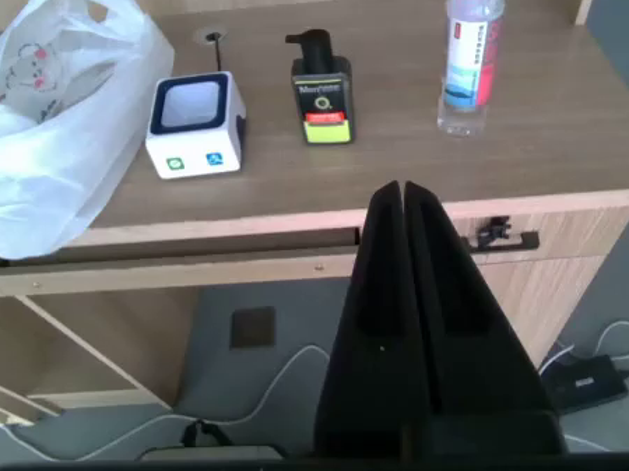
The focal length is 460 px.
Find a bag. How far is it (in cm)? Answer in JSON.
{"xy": [37, 104], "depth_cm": 58.0}
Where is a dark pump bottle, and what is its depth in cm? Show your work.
Location: (322, 90)
Edge pixels: (294, 91), (350, 83)
Size in the image = sqrt((350 - 294)**2 + (91 - 83)**2) = 57 px
True size ~ 6.3 cm
Depth = focal length * true size / size in the image = 460 * 6.3 / 57 = 50.8 cm
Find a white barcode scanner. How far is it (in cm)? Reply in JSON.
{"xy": [196, 125], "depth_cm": 50.9}
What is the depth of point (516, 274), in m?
0.69
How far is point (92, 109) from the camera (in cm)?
48.9
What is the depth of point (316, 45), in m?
0.47
